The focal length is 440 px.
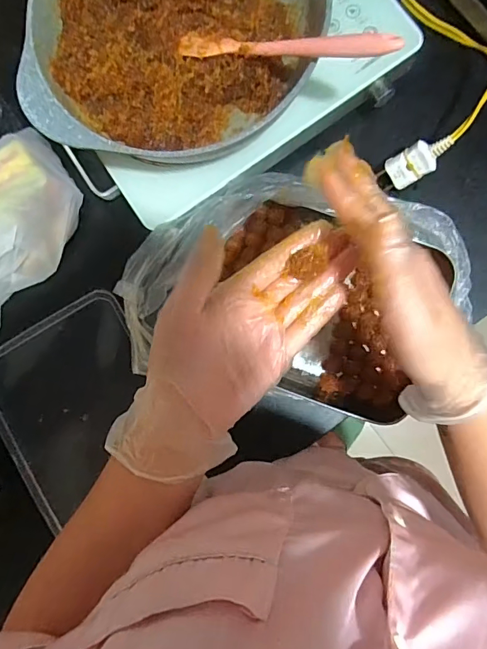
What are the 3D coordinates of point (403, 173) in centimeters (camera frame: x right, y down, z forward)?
(17.5, -16.5, 48.7)

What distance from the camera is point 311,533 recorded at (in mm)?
234

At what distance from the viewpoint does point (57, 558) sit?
30.4 cm

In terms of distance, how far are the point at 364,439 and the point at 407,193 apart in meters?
0.838

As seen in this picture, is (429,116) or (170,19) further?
(429,116)

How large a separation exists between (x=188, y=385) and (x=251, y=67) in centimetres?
34.5

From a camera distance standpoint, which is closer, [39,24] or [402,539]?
[402,539]

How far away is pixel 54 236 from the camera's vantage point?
0.518 meters

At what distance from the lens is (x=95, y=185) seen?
20.24 inches

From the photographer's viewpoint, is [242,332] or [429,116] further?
[429,116]

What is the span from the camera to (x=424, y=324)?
240 millimetres

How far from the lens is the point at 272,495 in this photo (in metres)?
0.275

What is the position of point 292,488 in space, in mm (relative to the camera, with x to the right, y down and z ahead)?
(31, 104, 282)

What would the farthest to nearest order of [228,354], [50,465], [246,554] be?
[50,465] > [228,354] > [246,554]

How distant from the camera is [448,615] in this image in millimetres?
189

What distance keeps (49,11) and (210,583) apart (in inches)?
20.63

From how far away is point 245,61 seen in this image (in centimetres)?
44.1

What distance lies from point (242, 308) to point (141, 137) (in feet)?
0.848

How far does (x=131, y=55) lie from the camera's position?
441 mm

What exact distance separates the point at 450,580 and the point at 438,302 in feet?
0.443

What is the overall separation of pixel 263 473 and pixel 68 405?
39.3 centimetres

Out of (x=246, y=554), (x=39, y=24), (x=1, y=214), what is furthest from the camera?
(x=1, y=214)

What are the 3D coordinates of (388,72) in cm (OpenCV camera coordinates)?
(15.6, -27.1, 47.7)
